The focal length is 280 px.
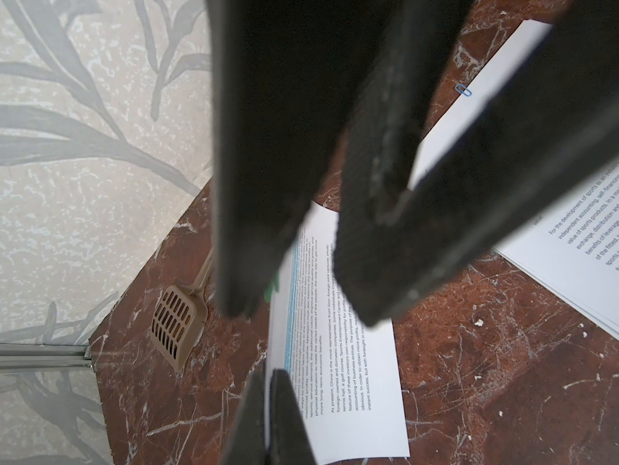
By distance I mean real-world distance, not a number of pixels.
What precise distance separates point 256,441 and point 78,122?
445mm

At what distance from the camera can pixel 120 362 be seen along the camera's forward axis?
17.77 inches

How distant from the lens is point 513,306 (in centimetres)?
27.5

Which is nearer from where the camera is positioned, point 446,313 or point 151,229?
point 446,313

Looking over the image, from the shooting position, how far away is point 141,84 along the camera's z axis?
367 millimetres

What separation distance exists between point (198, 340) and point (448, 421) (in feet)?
1.008

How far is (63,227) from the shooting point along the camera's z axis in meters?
0.393

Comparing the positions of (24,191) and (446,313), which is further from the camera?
(24,191)

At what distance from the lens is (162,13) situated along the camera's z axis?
1.125 ft

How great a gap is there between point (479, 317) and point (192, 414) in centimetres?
35.5

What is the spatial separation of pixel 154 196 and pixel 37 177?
16.2 cm

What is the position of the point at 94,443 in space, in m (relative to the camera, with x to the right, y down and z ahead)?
(-0.372, 0.341, 0.454)

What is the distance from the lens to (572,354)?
252 millimetres

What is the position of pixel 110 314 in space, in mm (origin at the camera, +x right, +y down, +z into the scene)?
(-380, 146, 499)

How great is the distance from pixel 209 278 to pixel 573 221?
1.353 feet

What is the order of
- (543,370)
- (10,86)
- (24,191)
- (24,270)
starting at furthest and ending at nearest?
(24,270), (24,191), (10,86), (543,370)

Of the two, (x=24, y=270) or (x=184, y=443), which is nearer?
(x=184, y=443)

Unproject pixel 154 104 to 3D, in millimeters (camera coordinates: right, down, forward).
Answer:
(-232, -180, 392)

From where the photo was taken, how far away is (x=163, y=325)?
1.324 feet

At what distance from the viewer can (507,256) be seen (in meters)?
0.285

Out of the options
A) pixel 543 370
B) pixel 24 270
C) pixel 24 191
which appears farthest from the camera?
pixel 24 270

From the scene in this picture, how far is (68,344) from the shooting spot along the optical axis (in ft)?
1.660

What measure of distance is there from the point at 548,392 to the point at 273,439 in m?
0.272
